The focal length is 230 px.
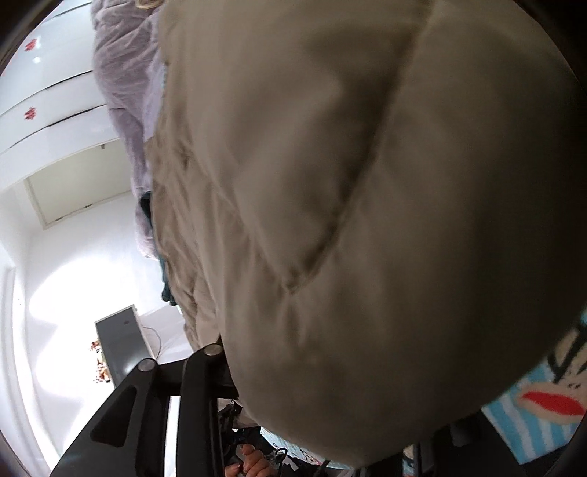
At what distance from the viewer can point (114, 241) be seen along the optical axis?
1928mm

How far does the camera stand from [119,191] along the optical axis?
2.34m

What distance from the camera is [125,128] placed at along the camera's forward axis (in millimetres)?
655

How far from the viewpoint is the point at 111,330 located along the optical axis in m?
1.31

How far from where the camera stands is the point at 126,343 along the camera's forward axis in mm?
1305

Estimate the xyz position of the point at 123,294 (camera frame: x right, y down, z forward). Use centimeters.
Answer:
(-147.1, 40.0, 160.8)

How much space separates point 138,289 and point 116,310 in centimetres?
30.2

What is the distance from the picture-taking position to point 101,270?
5.442ft

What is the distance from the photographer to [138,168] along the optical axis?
71.8 centimetres

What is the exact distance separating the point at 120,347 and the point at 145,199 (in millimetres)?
1364

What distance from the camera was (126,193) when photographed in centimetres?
246.2

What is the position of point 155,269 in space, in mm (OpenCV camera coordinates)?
(-1277, 187, 1907)

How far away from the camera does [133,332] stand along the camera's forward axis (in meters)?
1.39

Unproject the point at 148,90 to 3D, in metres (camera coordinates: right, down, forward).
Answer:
(-0.446, -0.509, 0.480)
